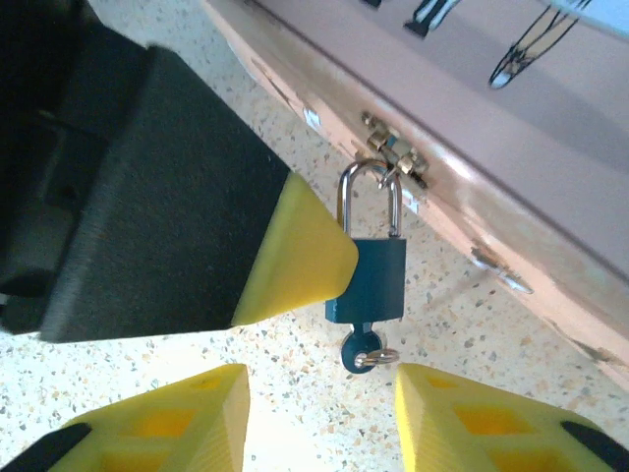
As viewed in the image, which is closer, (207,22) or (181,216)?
(181,216)

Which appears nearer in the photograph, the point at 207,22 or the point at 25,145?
the point at 25,145

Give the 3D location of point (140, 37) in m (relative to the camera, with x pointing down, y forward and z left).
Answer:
(-0.121, 0.227, 0.105)

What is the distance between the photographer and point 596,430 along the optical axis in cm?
6.2

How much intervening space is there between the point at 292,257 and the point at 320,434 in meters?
0.11

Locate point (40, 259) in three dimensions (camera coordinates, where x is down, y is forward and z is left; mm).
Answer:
(4, 71, 51)

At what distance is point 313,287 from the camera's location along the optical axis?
0.10 m

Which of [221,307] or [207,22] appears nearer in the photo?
[221,307]

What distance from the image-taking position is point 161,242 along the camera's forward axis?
0.231ft

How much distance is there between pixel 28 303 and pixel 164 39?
199 mm

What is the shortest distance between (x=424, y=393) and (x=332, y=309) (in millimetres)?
45

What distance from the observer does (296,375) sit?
16.7cm

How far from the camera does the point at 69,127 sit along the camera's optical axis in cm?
6.8

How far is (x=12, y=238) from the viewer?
0.223 ft

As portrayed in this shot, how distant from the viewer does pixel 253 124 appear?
19.7 centimetres

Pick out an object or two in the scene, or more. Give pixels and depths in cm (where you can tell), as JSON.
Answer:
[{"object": "latch", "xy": [395, 154]}, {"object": "small dark padlock", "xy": [379, 275], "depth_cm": 11.4}, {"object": "key", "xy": [359, 350]}, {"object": "pink box", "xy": [511, 118]}]

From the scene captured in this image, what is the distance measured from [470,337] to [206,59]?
0.637 ft

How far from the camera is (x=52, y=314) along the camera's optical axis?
68mm
